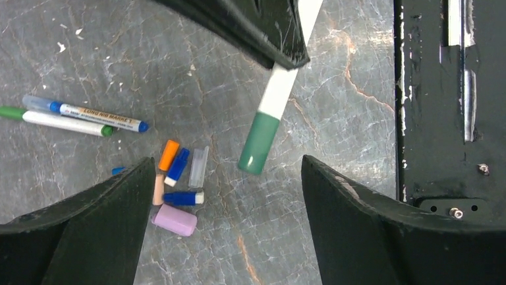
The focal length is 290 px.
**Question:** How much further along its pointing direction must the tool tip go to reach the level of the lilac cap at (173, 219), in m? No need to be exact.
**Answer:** 0.03 m.

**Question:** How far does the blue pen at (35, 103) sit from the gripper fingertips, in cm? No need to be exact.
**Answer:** 26 cm.

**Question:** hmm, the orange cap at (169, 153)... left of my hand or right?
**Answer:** Left.

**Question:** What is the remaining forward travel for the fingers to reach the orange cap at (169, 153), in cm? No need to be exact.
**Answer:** 9 cm.

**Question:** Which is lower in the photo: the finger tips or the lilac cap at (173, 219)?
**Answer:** The lilac cap at (173, 219).

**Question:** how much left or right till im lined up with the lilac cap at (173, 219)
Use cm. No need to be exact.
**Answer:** Left: 6 cm.

